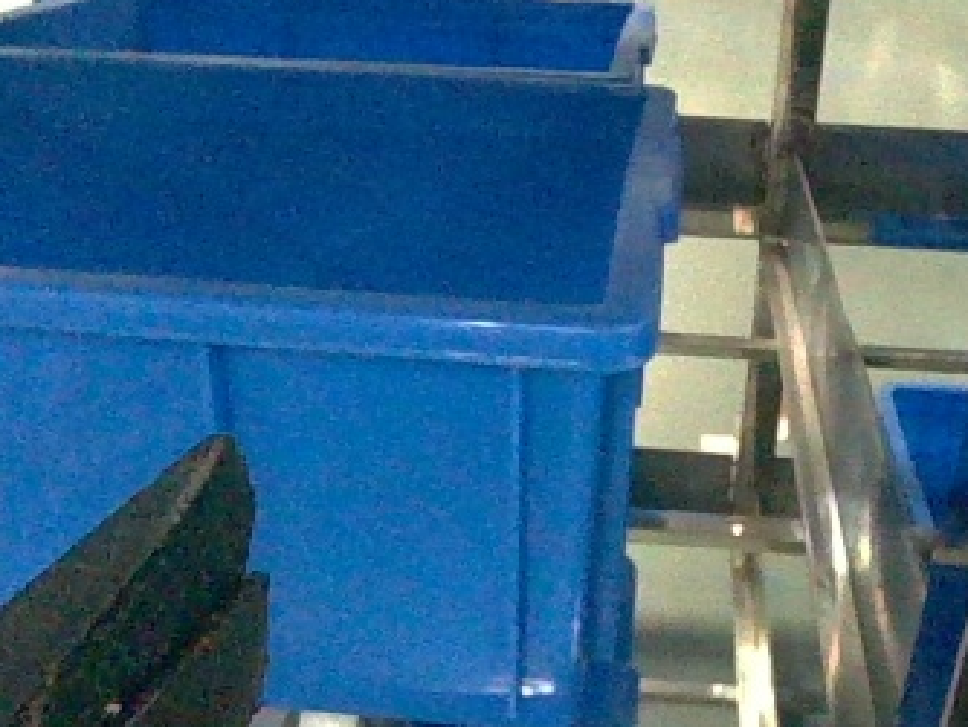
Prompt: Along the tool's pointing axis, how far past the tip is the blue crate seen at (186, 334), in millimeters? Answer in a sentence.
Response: Measured along the approach axis, the fingertips are short of the blue crate seen at (186, 334) by 216 millimeters.

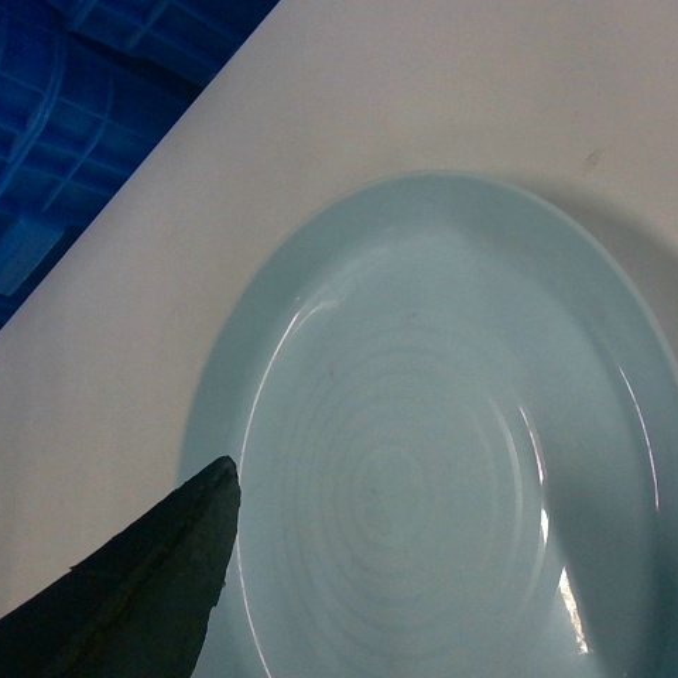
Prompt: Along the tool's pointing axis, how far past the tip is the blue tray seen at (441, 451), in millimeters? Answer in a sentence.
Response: Measured along the approach axis, the fingertips are short of the blue tray seen at (441, 451) by 44 millimeters.

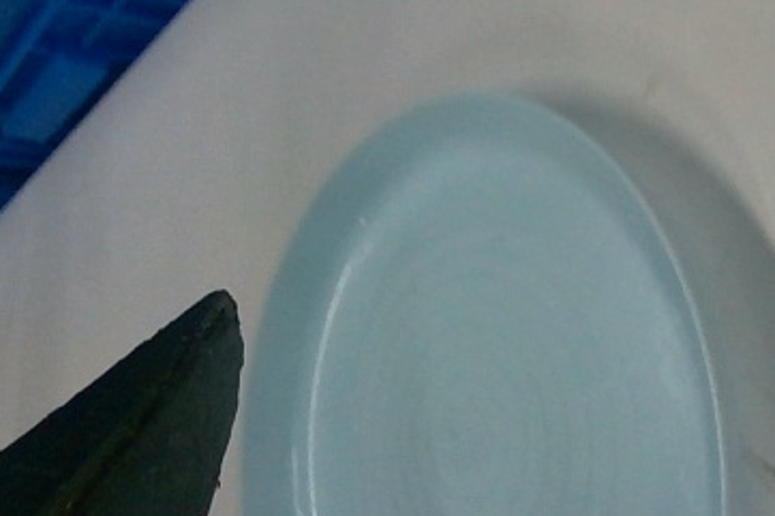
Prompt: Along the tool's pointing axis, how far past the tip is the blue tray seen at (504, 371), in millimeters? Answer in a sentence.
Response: Measured along the approach axis, the fingertips are short of the blue tray seen at (504, 371) by 89 millimeters.

